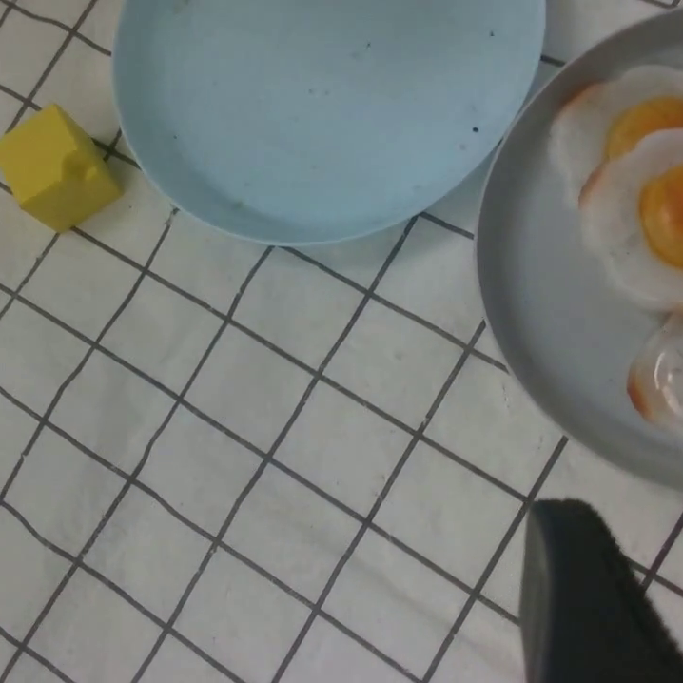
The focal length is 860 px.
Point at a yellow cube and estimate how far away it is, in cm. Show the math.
Position in the image: (54, 167)
Edge pixels: (14, 196), (95, 143)
Span in pixels = sqrt((95 - 14)**2 + (196 - 143)**2) = 97 px
True span ~ 4.2 cm
Depth = focal length * true span / span in pixels = 860 * 4.2 / 97 = 37.2 cm
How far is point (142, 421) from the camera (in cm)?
37.0
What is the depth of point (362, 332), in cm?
35.4
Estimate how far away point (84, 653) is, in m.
0.355
